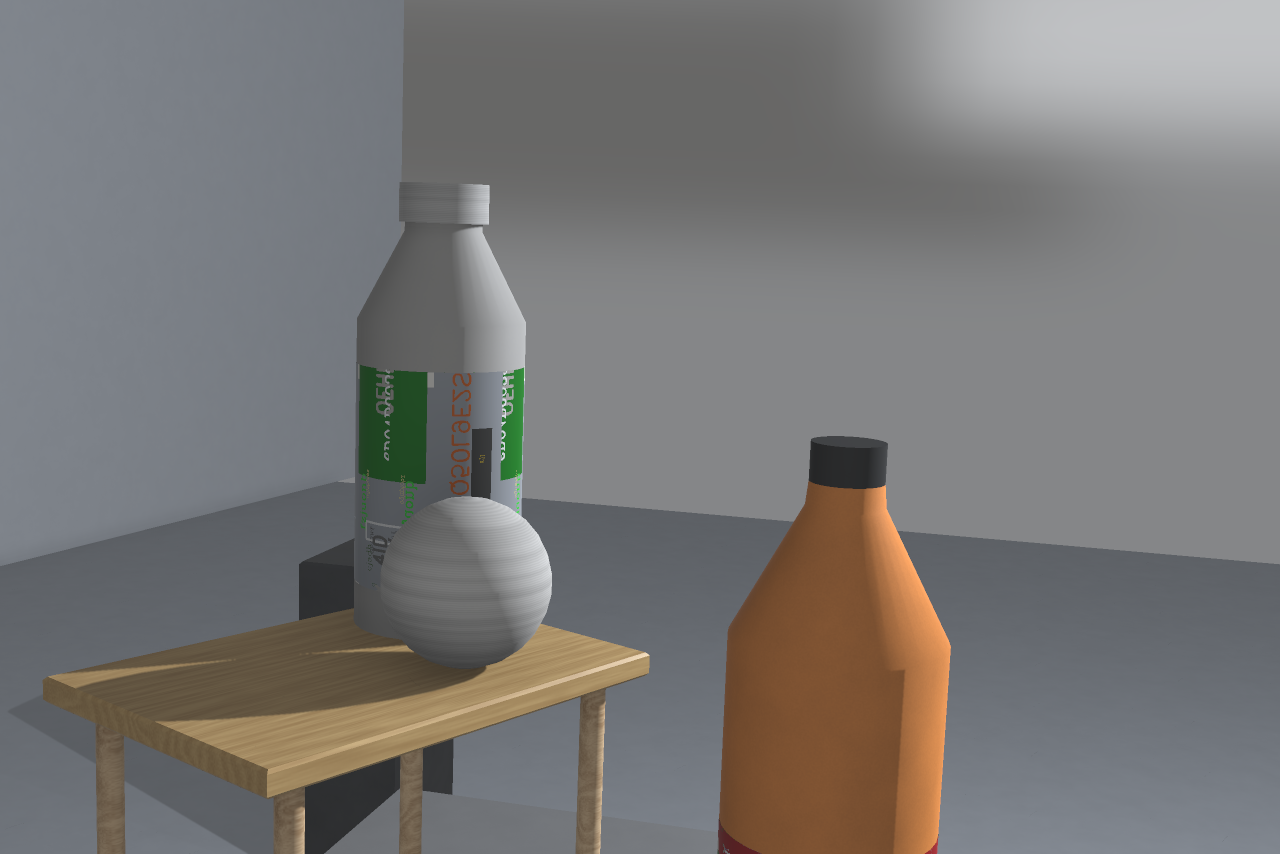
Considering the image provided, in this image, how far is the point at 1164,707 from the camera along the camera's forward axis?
3.355 metres

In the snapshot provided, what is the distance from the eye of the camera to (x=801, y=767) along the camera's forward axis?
57.4 centimetres

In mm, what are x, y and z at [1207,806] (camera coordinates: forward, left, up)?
(2787, -1033, -691)

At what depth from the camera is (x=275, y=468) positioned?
5325mm

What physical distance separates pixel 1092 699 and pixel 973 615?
70.4cm

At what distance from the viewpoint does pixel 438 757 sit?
2439 millimetres

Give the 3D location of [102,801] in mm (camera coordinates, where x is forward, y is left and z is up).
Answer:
(460, 162, -113)

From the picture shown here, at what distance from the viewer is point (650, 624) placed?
3.874 meters

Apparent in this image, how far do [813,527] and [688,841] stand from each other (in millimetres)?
450

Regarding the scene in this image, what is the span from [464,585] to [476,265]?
4.42 inches

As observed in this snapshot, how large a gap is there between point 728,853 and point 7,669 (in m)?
3.080

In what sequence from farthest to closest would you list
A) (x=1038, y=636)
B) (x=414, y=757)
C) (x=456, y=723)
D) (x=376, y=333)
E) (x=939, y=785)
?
1. (x=1038, y=636)
2. (x=939, y=785)
3. (x=414, y=757)
4. (x=376, y=333)
5. (x=456, y=723)

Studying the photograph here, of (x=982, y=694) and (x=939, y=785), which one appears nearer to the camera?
(x=939, y=785)

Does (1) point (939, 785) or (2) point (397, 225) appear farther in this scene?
(2) point (397, 225)

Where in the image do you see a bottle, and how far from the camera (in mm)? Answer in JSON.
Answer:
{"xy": [835, 680], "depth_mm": 567}

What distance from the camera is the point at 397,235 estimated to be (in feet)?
19.360

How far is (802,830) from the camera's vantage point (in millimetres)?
577

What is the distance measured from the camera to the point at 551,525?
198.15 inches
